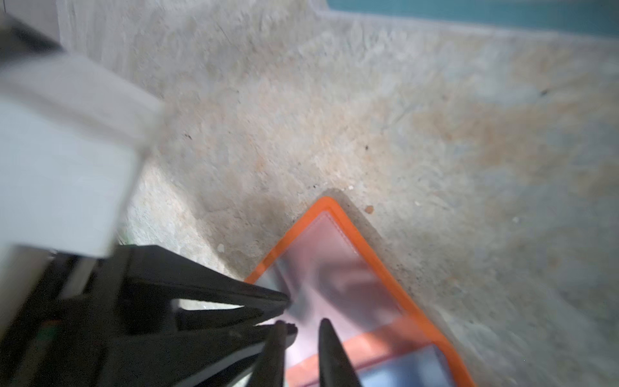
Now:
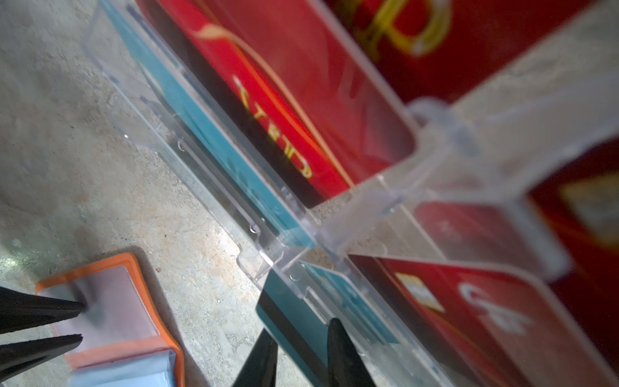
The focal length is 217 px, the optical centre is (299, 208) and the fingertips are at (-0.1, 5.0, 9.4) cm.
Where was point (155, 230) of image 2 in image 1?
[349, 149]
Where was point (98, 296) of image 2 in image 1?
[301, 278]
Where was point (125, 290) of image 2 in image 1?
[336, 251]
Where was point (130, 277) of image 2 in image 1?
[335, 230]
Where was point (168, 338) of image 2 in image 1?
[423, 322]
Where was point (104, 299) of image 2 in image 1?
[310, 279]
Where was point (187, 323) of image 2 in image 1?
[449, 289]
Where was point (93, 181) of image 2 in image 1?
[266, 135]
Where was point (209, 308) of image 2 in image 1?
[493, 243]
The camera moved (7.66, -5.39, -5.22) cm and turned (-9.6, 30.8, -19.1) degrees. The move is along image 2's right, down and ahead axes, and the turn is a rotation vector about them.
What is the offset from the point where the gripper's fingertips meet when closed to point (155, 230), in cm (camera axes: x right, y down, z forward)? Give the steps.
In image 1: (349, 149)
Lens distortion: small
With the camera's turn undone = (349, 149) rotated by (9.6, -30.8, 19.1) degrees = (255, 109)
Parallax in y = 109 - 230 = -121 px
Pixels from centre = 109 - 208 = -99 px
Depth = (focal length * move down - pixels from centre * move ahead) / parallax = (217 * (-5.39) - (-99) * (-5.22)) / (-121) = (-1169.63 - 516.78) / (-121) = -1686.41 / (-121) = 13.9 cm
Right of the camera = (x - centre x) * depth / focal length = (155 - 299) * 13.9 / 217 = -9.2 cm
Down from the camera = (y - centre y) * depth / focal length = (230 - 208) * 13.9 / 217 = 1.4 cm
From the fingertips = (right, down, depth) - fingertips = (-9.2, 1.4, 13.9) - (-0.1, 5.0, 9.4) = (-9.1, -3.6, 4.5) cm
Between the fingers? no
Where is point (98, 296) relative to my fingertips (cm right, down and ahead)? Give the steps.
In image 1: (301, 278)
Lens distortion: small
With the camera's turn undone = (301, 278) rotated by (9.6, -30.8, 19.1) degrees = (155, 223)
Parallax in y = 223 - 296 = -73 px
Pixels from centre = 223 - 208 = 15 px
Depth = (focal length * move down - pixels from centre * move ahead) / parallax = (217 * (-5.39) - 15 * (-5.22)) / (-73) = (-1169.63 - (-78.3)) / (-73) = -1091.33 / (-73) = 14.9 cm
Right of the camera ~ -13.8 cm
Down from the camera ~ 5.6 cm
From the fingertips = (right, down, depth) - fingertips = (-13.8, 5.6, 14.9) - (-0.1, 5.0, 9.4) = (-13.7, 0.6, 5.5) cm
Between the fingers? no
